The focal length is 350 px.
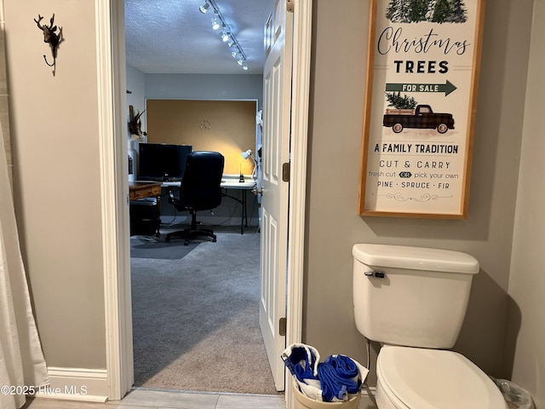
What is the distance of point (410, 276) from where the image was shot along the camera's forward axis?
1.34 meters

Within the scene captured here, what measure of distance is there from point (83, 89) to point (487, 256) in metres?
1.86

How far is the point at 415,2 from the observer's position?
137cm

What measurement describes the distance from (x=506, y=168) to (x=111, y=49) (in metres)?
1.70

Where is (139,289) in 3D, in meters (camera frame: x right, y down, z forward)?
(-1.11, 0.71, 2.93)

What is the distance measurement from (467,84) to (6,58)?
1944 millimetres

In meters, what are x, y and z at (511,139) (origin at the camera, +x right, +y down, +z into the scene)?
(0.97, -0.26, 1.42)

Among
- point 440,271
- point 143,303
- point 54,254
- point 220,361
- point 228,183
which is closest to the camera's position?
point 440,271

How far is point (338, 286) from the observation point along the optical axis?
1.54m

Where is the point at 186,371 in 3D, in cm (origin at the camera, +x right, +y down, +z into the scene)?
(-45, 87, 183)

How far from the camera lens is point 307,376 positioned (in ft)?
4.30

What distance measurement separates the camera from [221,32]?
11.5ft

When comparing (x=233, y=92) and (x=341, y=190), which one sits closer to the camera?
(x=341, y=190)

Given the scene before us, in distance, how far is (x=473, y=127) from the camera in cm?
139

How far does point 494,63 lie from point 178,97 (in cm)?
482

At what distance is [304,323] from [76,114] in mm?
1358

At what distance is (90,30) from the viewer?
1.48 meters

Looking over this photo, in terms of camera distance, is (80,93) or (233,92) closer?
(80,93)

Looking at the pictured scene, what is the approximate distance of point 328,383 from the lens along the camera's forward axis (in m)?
1.26

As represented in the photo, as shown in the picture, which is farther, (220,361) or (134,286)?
(134,286)

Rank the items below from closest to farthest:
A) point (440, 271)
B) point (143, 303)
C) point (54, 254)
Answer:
point (440, 271) < point (54, 254) < point (143, 303)

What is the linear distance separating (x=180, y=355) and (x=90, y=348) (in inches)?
19.9

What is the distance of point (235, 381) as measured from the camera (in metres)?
1.76
